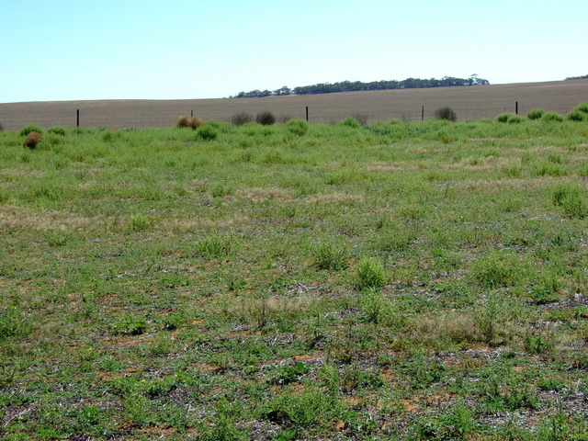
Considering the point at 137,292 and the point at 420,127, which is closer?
the point at 137,292

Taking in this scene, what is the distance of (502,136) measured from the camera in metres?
27.5

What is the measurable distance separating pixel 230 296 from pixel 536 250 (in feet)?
15.5

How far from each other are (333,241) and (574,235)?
12.9 ft

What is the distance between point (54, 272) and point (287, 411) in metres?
5.56

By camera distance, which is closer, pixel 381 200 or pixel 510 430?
pixel 510 430

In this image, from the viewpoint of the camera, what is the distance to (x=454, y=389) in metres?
5.26

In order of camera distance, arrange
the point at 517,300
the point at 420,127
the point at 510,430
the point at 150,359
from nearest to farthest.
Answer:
1. the point at 510,430
2. the point at 150,359
3. the point at 517,300
4. the point at 420,127

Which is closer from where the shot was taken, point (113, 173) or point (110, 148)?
point (113, 173)

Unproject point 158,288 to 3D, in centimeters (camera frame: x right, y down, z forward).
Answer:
(-180, 91, 839)

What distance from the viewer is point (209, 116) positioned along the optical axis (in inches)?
2603

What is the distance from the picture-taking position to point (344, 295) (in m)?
7.93

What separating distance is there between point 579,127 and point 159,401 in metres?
27.7

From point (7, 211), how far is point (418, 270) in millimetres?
9080

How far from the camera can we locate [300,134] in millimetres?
29797

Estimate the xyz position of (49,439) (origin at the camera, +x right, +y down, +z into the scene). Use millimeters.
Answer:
(-1841, 1648, 4754)

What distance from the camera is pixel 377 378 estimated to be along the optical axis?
5527mm

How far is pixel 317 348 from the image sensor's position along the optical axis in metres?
6.28

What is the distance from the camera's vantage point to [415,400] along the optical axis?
516 cm

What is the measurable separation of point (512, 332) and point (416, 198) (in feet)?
25.5

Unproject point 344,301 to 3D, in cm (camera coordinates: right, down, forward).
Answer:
(60, 98, 760)

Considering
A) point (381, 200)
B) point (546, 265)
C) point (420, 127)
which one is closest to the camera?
point (546, 265)

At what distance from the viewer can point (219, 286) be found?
848cm
